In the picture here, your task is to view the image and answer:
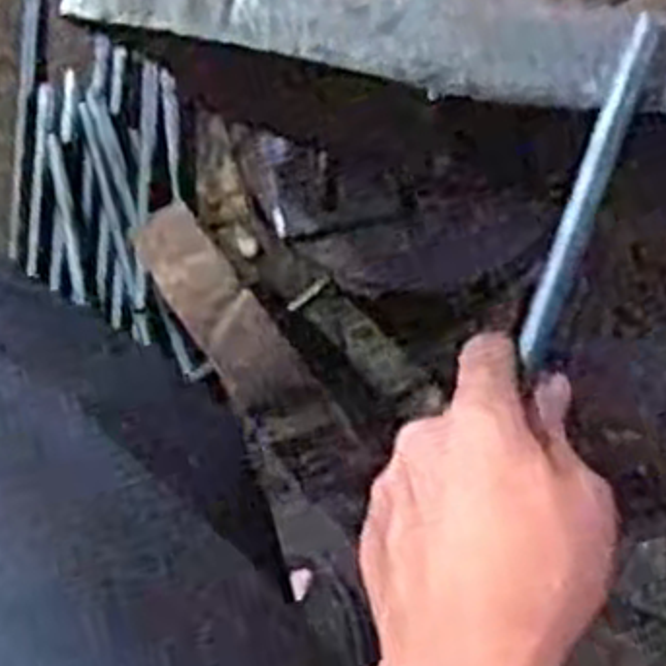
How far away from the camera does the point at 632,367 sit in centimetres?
87.3

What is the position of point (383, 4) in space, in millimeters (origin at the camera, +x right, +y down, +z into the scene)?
(20, -131, 557)

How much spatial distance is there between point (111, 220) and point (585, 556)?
19.83 inches

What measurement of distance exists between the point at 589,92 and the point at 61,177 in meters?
0.448

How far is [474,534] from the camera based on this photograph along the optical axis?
18.20 inches

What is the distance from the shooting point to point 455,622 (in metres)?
0.440

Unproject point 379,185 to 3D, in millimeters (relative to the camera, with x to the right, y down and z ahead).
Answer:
(24, -75, 712)

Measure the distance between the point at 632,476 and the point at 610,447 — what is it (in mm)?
22

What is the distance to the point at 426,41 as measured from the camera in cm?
55.4

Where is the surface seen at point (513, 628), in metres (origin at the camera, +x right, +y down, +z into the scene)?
(0.054, 0.087, 0.430)

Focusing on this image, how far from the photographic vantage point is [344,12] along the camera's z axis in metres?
0.558

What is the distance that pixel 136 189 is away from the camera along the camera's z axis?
89.2cm

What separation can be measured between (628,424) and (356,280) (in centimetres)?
24.3

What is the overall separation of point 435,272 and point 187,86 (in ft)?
0.539

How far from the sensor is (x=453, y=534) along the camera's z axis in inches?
18.33

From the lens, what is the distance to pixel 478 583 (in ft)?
1.467

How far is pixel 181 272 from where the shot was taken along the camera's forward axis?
0.731 m
